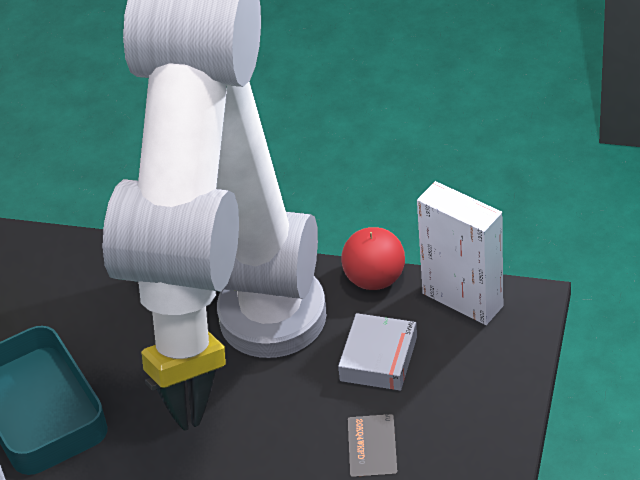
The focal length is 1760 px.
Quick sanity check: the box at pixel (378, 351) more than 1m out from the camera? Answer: yep
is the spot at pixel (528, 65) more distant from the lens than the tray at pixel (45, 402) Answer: yep
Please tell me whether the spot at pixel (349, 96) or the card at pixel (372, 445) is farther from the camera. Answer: the spot at pixel (349, 96)
